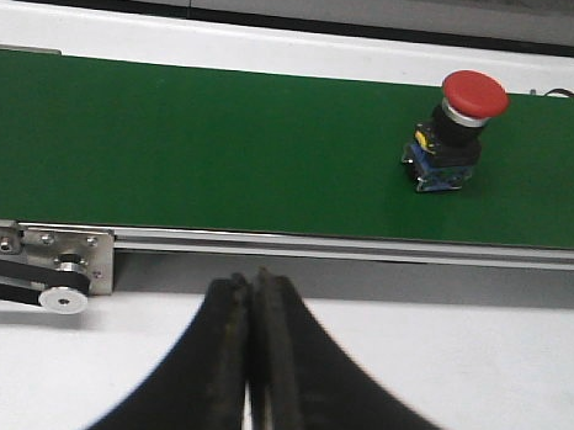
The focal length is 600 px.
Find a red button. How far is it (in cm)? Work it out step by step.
Pixel: (476, 95)
Edge pixels: (445, 94), (505, 94)
Apparent span = 505 − 445 = 60 px
Actual span ≈ 3.6 cm
Distance = focal length × actual span ÷ apparent span = 600 × 3.6 ÷ 60 = 36.0 cm
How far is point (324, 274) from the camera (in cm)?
42.9
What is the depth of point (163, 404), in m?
0.073
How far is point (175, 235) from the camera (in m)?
0.349
